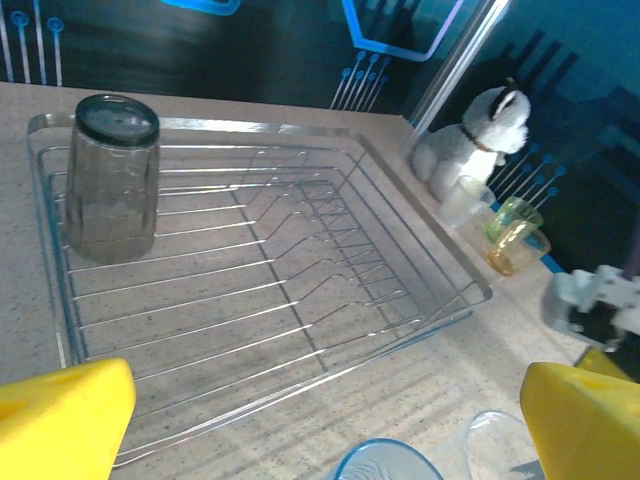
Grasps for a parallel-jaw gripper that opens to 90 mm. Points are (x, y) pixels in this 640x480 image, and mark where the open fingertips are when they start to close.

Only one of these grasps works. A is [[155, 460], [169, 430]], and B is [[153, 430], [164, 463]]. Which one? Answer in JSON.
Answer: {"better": "B", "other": "slips"}

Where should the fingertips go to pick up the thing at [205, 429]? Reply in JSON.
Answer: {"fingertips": [[179, 421], [188, 455]]}

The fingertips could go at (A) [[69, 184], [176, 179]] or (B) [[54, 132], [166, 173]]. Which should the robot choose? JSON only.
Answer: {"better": "B", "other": "slips"}

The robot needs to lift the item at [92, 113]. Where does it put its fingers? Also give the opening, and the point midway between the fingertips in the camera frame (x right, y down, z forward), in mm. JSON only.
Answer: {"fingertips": [[55, 140], [172, 154]], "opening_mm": 86, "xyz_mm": [-166, -75, 317]}

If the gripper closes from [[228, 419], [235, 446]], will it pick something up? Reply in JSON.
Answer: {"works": false, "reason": "finger_hits_object"}

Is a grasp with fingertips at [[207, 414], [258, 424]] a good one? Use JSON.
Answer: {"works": false, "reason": "blocked"}

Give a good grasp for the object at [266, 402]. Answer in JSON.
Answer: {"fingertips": [[249, 390], [267, 424]]}

